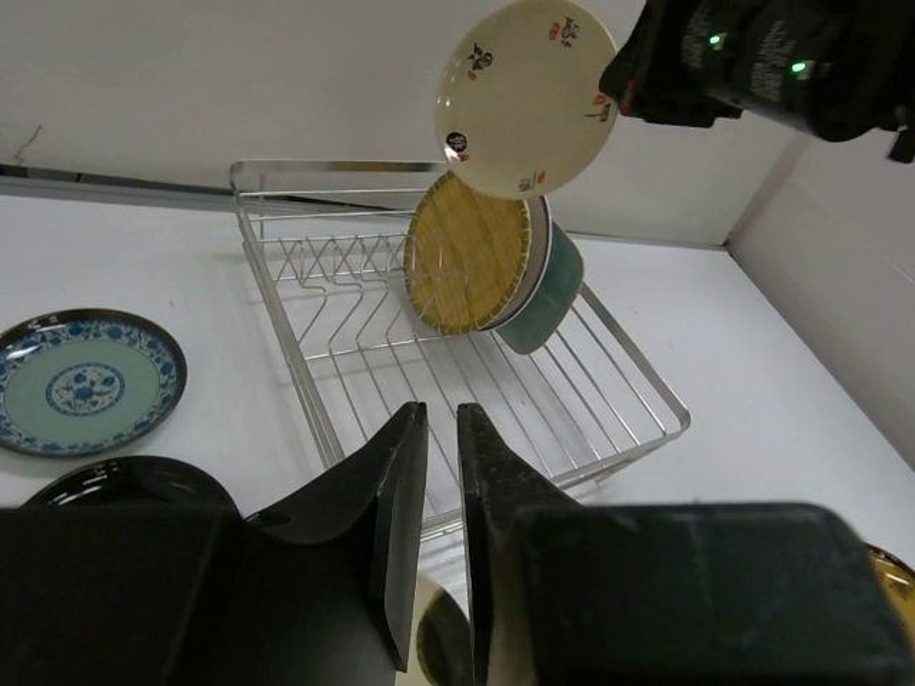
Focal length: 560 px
How far should the end effector advance along its axis to be level with the cream plate at pixel (525, 120)?
Answer: about 33.1 cm
Depth to the blue-patterned plate at pixel (90, 378), please.
Answer: about 45.4 cm
How far does the hand need to go straight ahead to be even with the black plate at pixel (122, 479)?
Answer: about 9.7 cm
The blue-patterned plate at pixel (90, 378) sideways from the fingers: how far?
Answer: 29.8 cm to the left
Relative to my fingertips, how far to the side is the black plate at pixel (122, 479)?
Answer: 23.7 cm to the left
